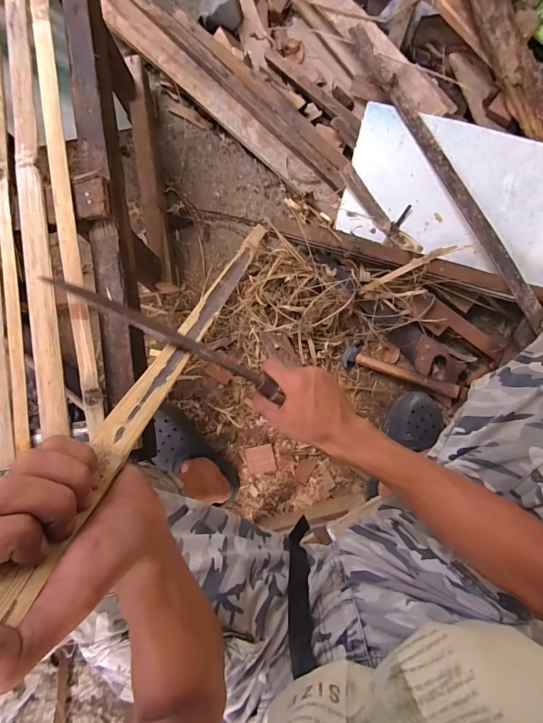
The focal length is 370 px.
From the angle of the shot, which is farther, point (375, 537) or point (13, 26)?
point (13, 26)

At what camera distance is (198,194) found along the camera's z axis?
895 millimetres

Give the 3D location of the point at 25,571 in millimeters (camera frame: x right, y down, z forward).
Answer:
(-120, 103, 179)

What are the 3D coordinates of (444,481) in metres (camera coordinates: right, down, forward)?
(0.173, 0.120, 0.371)

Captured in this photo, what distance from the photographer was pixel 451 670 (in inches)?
11.45

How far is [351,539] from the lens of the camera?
0.491 m

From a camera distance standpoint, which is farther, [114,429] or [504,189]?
[504,189]

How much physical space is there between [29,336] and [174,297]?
0.412 meters

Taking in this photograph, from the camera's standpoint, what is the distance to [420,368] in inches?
32.07

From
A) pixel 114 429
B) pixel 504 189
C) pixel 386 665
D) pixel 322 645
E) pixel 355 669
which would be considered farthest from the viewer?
pixel 504 189

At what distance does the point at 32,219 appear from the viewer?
515 millimetres

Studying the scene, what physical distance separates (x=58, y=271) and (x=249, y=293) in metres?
0.433

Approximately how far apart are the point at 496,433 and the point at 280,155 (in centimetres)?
74.7

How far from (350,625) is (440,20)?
1.172 metres

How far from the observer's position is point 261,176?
88.9cm

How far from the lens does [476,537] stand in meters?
0.365

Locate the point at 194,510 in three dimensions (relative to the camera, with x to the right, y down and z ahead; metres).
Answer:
(-0.101, 0.195, 0.484)

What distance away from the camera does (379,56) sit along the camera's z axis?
2.579ft

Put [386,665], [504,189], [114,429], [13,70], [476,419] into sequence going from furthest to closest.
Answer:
[504,189]
[13,70]
[476,419]
[386,665]
[114,429]

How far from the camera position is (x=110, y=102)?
23.31 inches

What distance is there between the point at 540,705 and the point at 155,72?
126.1 cm

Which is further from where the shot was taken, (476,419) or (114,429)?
(476,419)

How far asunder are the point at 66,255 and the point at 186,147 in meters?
0.560
